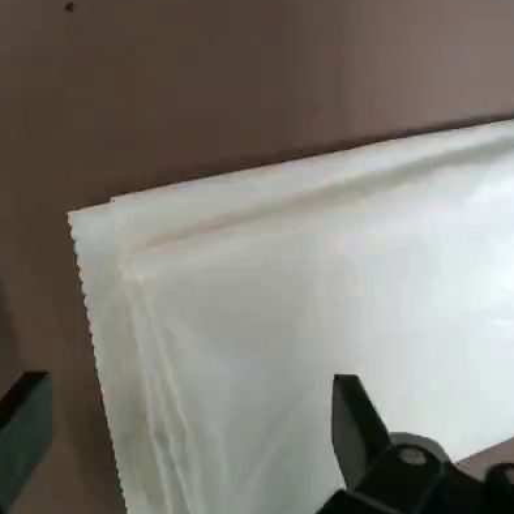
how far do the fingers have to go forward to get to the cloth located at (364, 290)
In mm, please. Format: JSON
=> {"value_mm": 128}
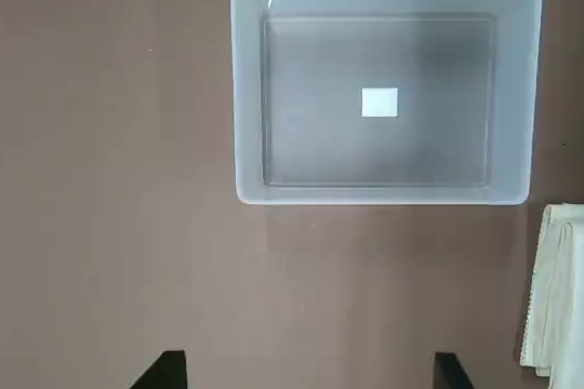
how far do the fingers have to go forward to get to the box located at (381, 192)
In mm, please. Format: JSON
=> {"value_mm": 372}
